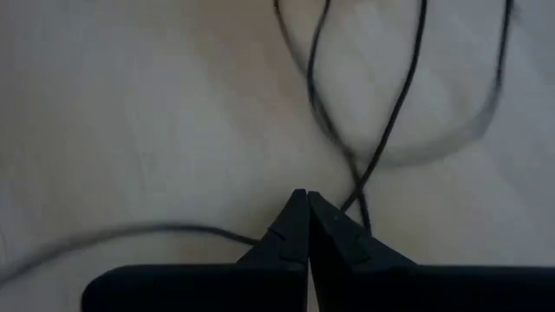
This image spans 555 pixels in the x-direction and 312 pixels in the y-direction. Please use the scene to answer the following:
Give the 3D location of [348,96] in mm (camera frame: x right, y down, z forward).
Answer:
(27, -24, 112)

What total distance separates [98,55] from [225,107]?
2.19 inches

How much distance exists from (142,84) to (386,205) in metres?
0.105

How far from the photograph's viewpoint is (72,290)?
98mm

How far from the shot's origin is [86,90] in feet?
0.357

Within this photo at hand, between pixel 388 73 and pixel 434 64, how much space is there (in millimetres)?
20

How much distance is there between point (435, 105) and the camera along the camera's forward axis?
112 mm

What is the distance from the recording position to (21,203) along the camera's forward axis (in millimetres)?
102

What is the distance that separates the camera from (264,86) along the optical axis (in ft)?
0.365

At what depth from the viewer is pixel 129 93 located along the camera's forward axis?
0.358 feet

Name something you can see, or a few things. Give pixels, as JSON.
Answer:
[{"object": "cord strand", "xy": [362, 212]}]

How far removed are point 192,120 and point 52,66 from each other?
0.060 meters

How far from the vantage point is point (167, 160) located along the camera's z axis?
4.16 inches

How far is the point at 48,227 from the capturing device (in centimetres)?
10.1

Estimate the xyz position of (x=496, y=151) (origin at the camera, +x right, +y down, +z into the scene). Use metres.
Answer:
(0.085, -0.002, 0.110)
